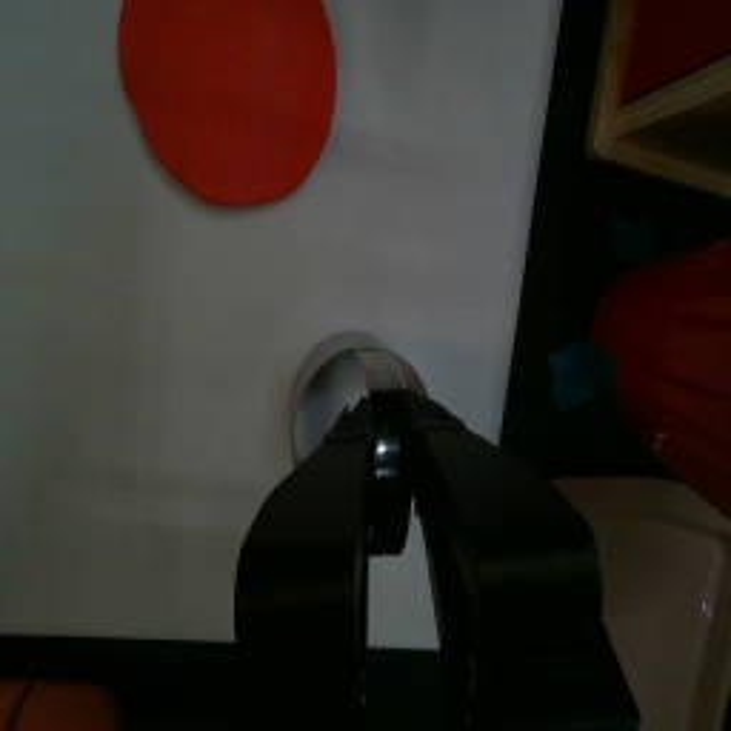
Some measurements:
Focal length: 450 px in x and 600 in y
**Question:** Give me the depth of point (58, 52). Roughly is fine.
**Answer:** Its depth is about 7 inches.

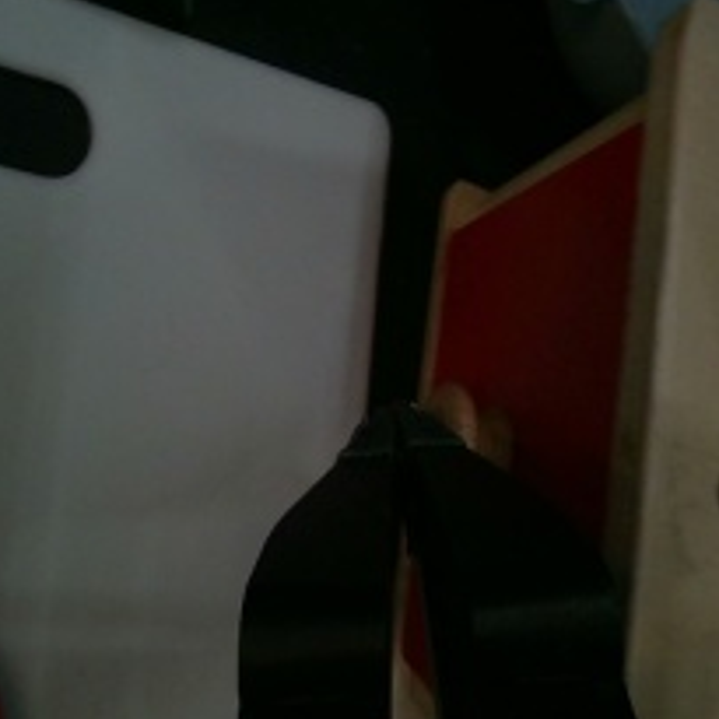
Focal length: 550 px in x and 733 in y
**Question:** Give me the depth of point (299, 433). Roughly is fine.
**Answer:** Its depth is about 7 inches.

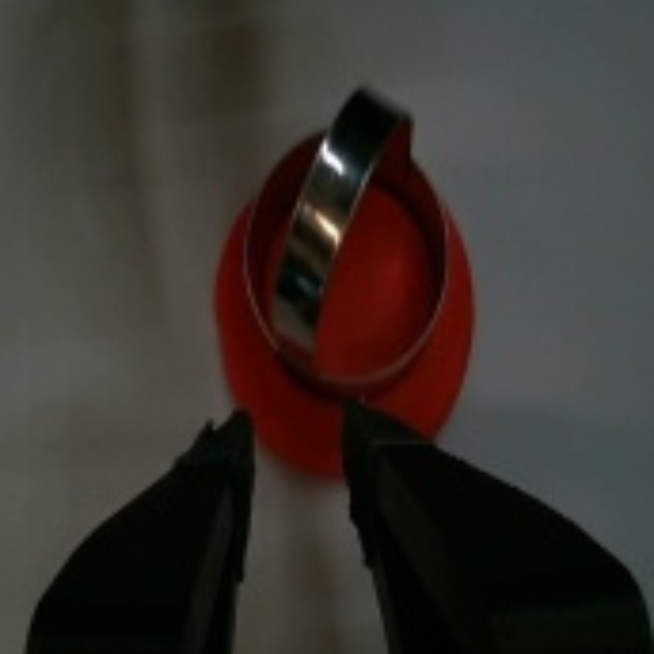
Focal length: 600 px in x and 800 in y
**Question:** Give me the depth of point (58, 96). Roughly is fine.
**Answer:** Its depth is about 9 inches.

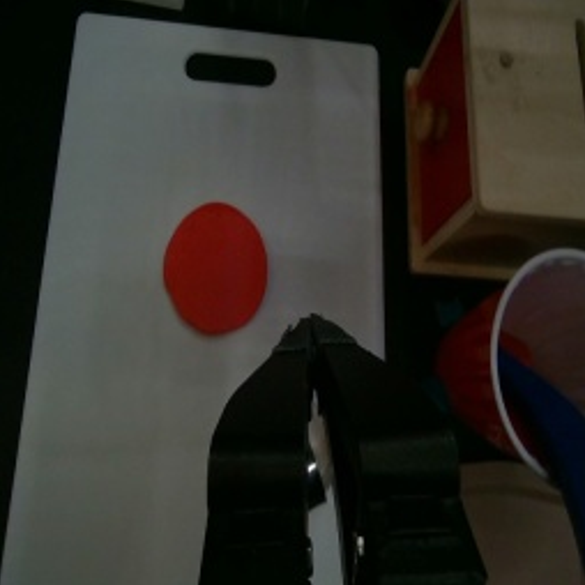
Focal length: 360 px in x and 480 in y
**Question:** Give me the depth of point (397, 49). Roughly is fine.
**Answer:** Its depth is about 13 inches.

